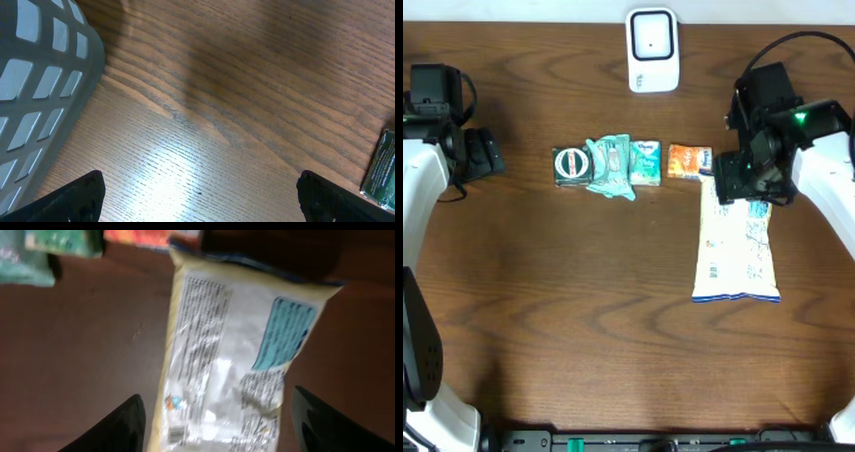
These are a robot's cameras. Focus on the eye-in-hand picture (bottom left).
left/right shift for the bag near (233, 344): right 16 mm
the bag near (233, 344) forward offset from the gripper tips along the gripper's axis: 74 mm
